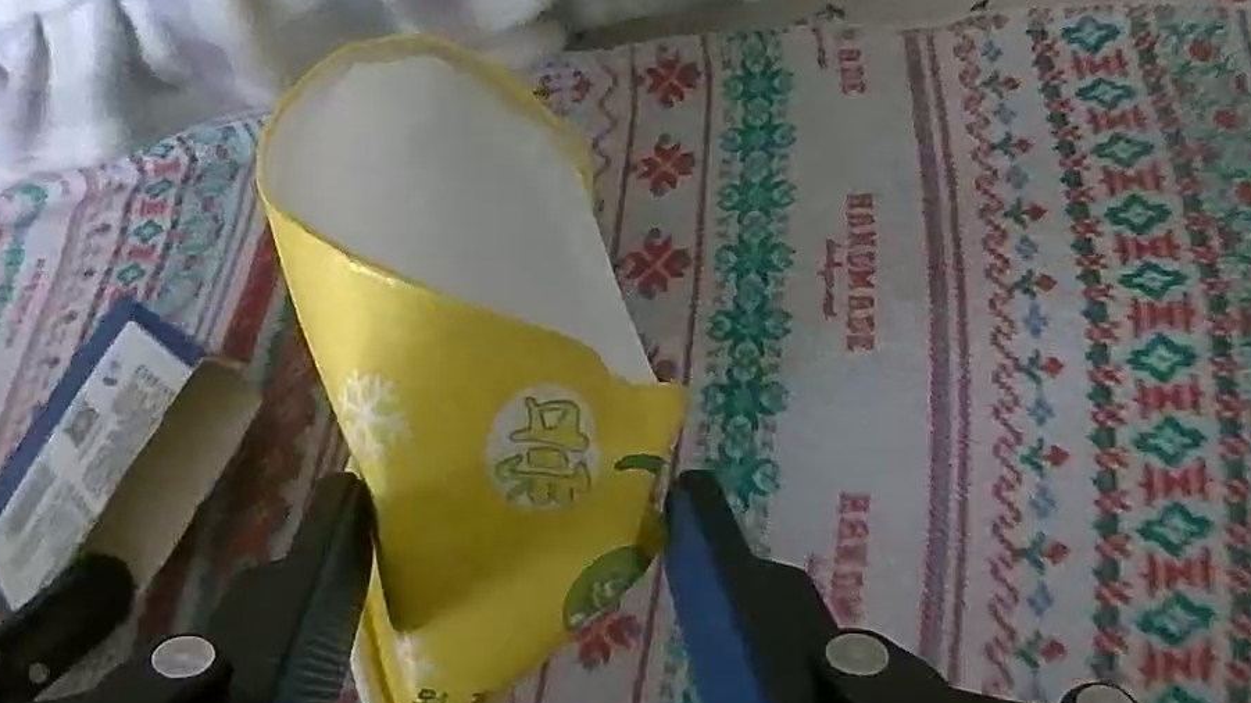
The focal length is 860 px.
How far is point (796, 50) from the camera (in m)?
0.213
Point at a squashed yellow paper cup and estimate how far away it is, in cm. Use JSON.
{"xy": [503, 406], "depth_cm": 10.9}
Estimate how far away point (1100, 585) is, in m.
0.125
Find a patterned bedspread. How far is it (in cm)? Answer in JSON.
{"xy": [1128, 343], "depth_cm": 14.3}
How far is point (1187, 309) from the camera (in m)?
0.139
